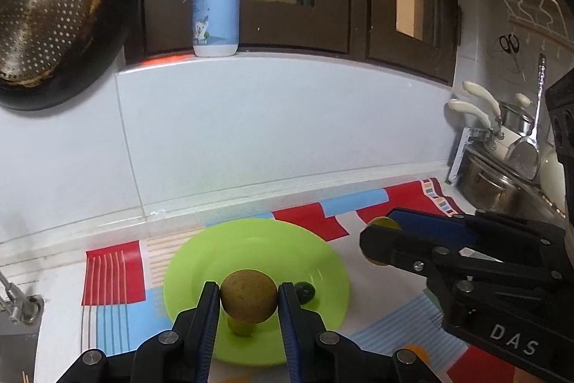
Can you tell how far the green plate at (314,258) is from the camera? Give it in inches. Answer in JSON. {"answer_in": 12.8}
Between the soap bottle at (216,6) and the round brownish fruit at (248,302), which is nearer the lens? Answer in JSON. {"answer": "round brownish fruit"}
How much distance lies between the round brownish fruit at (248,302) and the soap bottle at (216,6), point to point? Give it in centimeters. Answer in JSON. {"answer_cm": 30.9}
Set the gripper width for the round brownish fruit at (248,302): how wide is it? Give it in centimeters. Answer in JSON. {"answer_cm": 2.6}
